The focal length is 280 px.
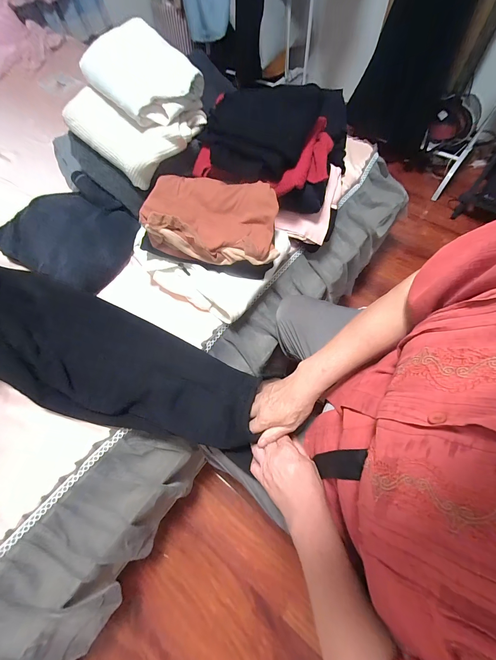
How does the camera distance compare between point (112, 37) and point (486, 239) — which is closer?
point (486, 239)

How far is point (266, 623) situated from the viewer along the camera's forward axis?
71.1 cm

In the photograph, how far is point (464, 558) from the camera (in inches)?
6.52

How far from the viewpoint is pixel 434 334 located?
0.864 feet

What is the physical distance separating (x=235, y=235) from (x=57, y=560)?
2.350ft

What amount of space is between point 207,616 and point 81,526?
1.552ft

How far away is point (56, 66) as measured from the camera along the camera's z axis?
1.28 meters

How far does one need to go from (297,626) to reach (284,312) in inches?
31.94

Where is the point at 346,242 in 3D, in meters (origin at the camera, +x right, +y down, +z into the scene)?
(0.288, -0.257, 0.830)

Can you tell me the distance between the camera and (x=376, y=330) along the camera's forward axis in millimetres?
384

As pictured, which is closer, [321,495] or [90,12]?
[321,495]

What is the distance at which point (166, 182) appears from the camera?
0.62 metres

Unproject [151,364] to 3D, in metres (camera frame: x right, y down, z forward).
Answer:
(-0.192, 0.069, 0.566)

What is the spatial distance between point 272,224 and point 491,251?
0.43 metres

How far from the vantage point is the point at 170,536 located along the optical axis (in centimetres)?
80.9

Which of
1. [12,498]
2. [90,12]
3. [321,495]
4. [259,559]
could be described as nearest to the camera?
[321,495]

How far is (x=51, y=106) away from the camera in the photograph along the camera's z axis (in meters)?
1.26

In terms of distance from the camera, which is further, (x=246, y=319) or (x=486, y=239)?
(x=246, y=319)

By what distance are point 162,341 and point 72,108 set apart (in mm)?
650

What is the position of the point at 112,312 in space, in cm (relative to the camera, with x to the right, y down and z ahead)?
(-29.6, -3.8, 62.2)

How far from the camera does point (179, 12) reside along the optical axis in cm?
169.9

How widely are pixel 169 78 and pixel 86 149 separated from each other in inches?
10.74

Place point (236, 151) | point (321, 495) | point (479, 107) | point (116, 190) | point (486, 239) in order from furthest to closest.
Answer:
point (479, 107)
point (116, 190)
point (236, 151)
point (321, 495)
point (486, 239)
